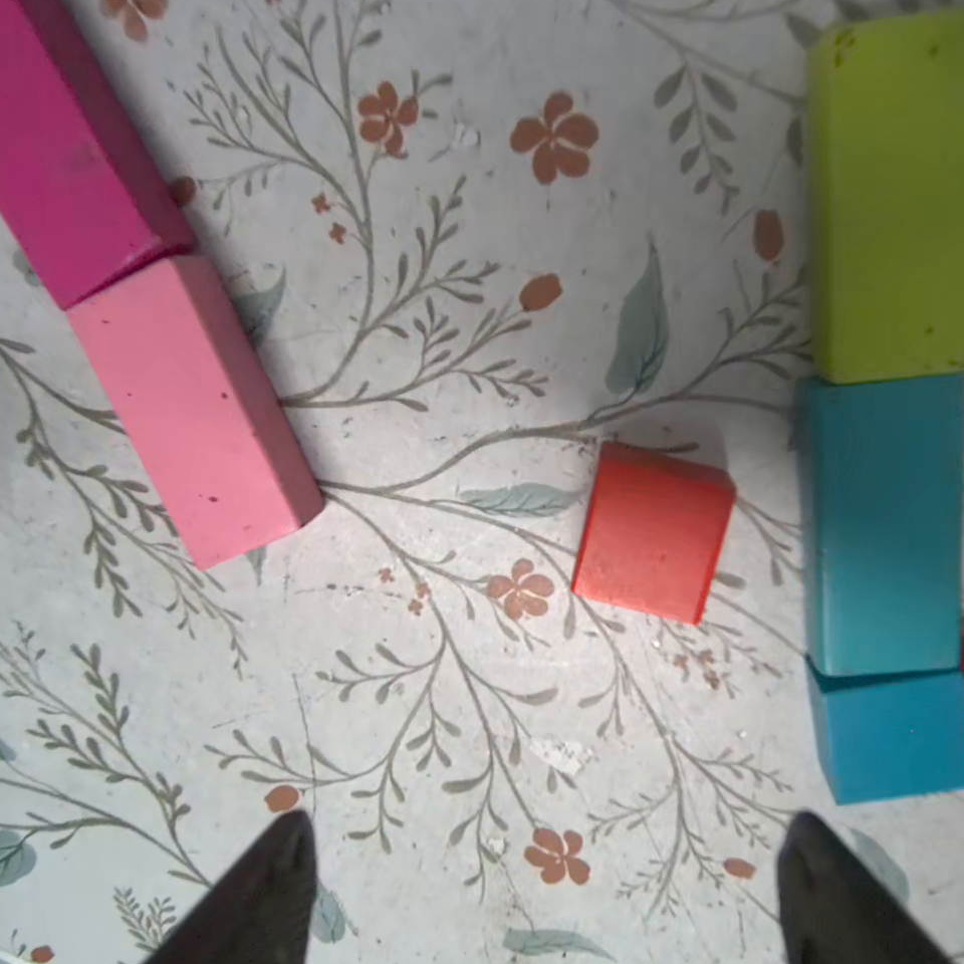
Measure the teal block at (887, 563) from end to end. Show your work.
True size ~ 5.9 cm
Opposite edges: (882, 381), (890, 672)
Size in the image = sqrt((890 - 882)**2 + (672 - 381)**2) = 291 px
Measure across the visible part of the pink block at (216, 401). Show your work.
True size ~ 3.1 cm
Opposite edges: (134, 443), (266, 376)
Size in the image = sqrt((266 - 134)**2 + (443 - 376)**2) = 148 px
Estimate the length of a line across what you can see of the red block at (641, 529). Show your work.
True size ~ 2.9 cm
Opposite edges: (587, 517), (720, 548)
Size in the image = sqrt((720 - 587)**2 + (548 - 517)**2) = 137 px
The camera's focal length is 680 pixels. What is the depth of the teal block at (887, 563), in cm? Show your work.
Depth = focal length * true size / size in the image = 680 * 5.9 / 291 = 13.8 cm
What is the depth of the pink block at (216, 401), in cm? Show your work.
Depth = focal length * true size / size in the image = 680 * 3.1 / 148 = 14.2 cm
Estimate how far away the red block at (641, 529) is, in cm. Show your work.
Depth = focal length * true size / size in the image = 680 * 2.9 / 137 = 14.4 cm
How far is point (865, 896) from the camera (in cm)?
7.5
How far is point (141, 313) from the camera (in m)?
0.142
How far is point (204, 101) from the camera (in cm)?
14.5
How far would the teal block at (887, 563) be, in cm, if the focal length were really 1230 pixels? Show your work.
Depth = focal length * true size / size in the image = 1230 * 5.9 / 291 = 24.9 cm
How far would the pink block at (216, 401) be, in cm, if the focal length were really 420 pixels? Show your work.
Depth = focal length * true size / size in the image = 420 * 3.1 / 148 = 8.8 cm
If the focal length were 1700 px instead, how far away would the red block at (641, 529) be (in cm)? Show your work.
Depth = focal length * true size / size in the image = 1700 * 2.9 / 137 = 36.0 cm
